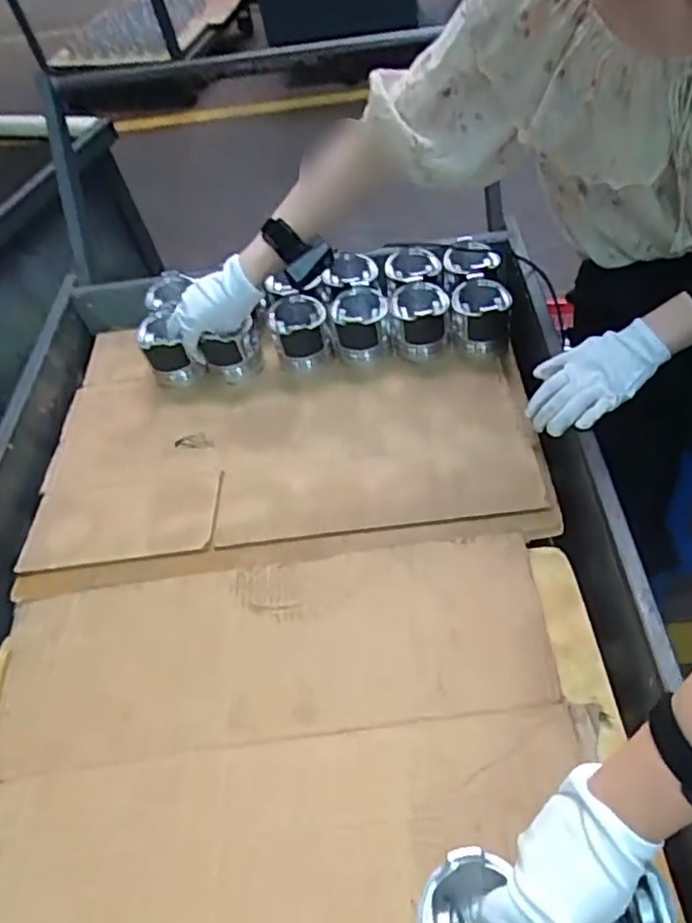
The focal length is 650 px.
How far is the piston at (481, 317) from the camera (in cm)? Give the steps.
Opposite edges: (481, 277), (481, 357)
True size: about 12.0 cm
Apparent size = 357 - 277 = 80 px
Distance = focal length * true size / apparent size = 650 * 12.0 / 80 = 97.5 cm
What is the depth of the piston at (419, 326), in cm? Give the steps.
Opposite edges: (419, 281), (419, 362)
True size: about 12.2 cm
Apparent size = 362 - 281 = 81 px
Distance = focal length * true size / apparent size = 650 * 12.2 / 81 = 97.9 cm
